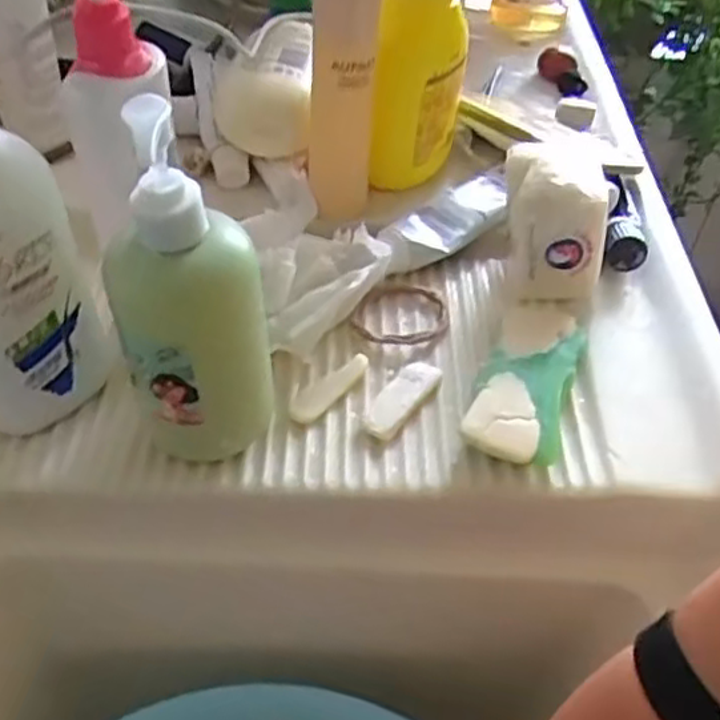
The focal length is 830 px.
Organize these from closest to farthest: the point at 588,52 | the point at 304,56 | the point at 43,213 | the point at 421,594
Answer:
the point at 43,213 → the point at 421,594 → the point at 304,56 → the point at 588,52

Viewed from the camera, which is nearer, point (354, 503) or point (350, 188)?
point (354, 503)

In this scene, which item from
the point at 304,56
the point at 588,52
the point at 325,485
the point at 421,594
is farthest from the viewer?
the point at 588,52

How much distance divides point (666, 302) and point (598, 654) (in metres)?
0.22

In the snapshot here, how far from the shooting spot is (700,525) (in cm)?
43.1

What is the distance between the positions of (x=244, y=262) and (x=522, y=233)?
20.1cm

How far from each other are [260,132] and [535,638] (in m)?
0.36

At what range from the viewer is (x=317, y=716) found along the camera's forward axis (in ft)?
1.58

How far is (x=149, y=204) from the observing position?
0.34 meters

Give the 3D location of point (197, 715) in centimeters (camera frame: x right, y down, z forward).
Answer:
(-9.4, 20.6, 47.8)

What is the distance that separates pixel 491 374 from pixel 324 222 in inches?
7.47

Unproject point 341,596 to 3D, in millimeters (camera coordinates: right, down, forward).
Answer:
(-11, 136, 474)

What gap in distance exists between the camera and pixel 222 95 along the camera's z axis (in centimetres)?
56.9

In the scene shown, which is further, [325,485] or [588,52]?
[588,52]

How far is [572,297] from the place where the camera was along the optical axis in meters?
0.52

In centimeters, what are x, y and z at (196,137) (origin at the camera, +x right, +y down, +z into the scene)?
(-12.2, -16.5, 61.2)

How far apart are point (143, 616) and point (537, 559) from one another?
230 millimetres

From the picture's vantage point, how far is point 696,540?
0.44 meters

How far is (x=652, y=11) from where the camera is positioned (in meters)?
1.05

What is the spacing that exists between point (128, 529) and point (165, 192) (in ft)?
0.64

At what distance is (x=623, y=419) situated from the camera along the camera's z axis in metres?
0.45

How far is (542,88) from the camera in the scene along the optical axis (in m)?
0.73

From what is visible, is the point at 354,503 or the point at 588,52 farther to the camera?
the point at 588,52
